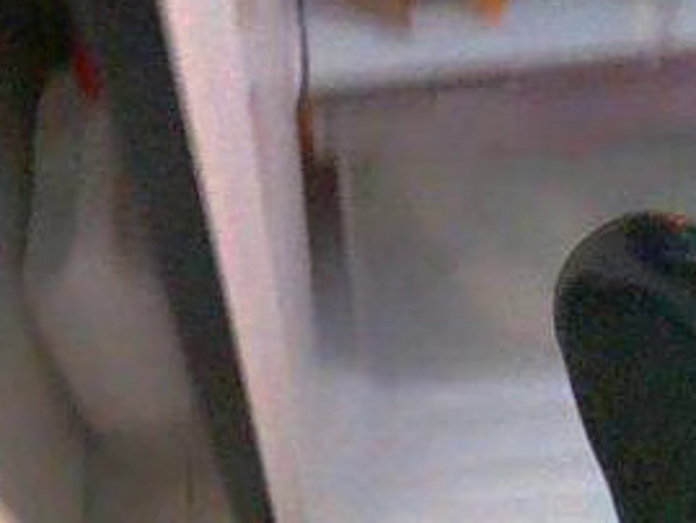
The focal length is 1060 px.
measured depth of the spot at pixel (570,273): 11cm.
far object the spot at pixel (404,24) vs the spot at pixel (614,335): The spot at pixel (404,24).
the spot at pixel (567,91) z-depth: 40cm.
camera range to the spot at pixel (583,68): 39cm.
depth to the spot at pixel (467,503): 59cm.
